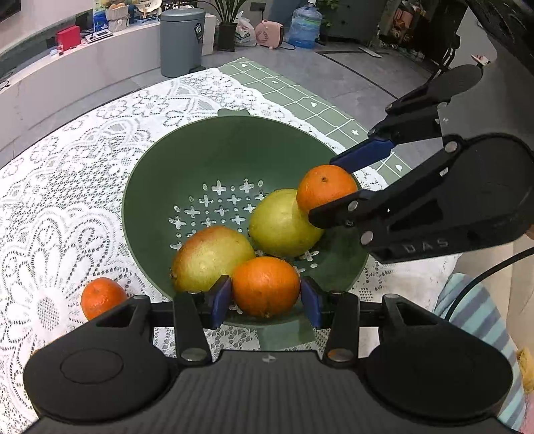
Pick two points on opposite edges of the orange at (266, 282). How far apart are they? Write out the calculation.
Real span ≈ 3.7 cm
Endpoints: (265, 256), (268, 317)
Span in pixels = √((268 − 265)² + (317 − 256)²) = 61 px
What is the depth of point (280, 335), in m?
0.13
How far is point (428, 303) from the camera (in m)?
0.24
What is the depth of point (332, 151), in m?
0.23
